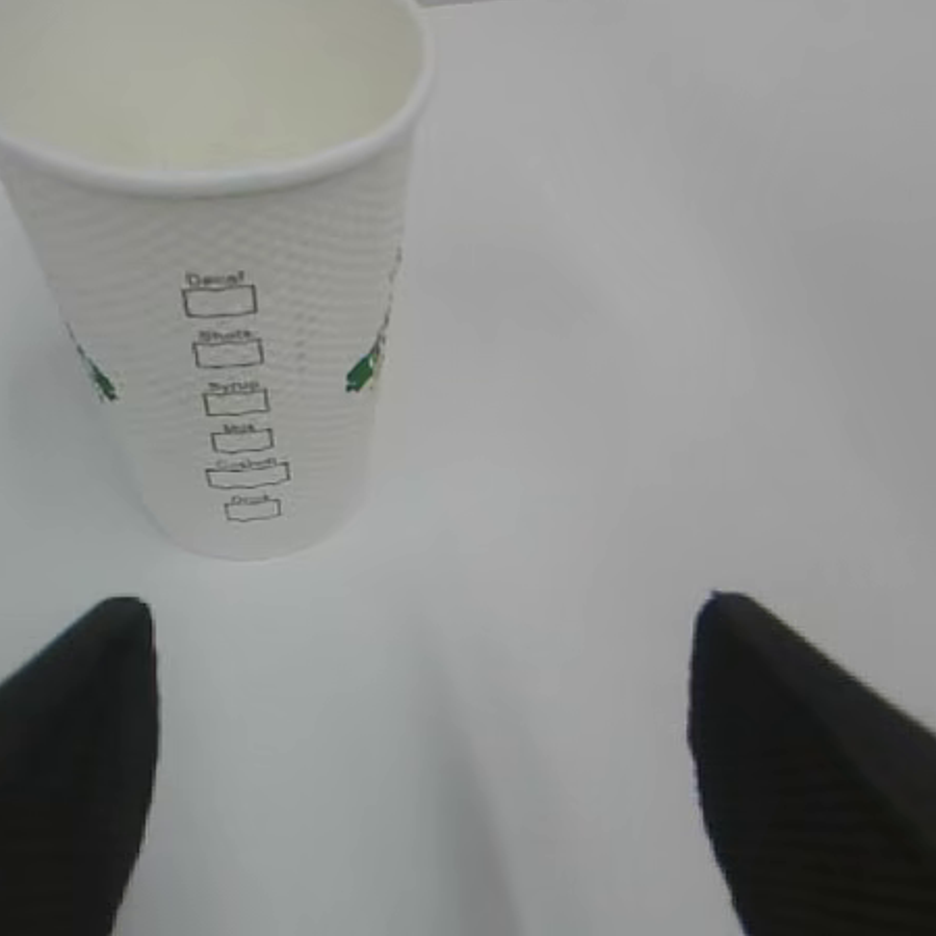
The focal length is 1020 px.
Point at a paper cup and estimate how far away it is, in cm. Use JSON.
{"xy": [206, 248], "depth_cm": 16.4}
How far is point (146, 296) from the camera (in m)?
0.174
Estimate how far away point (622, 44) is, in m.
0.435
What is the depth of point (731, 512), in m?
0.259
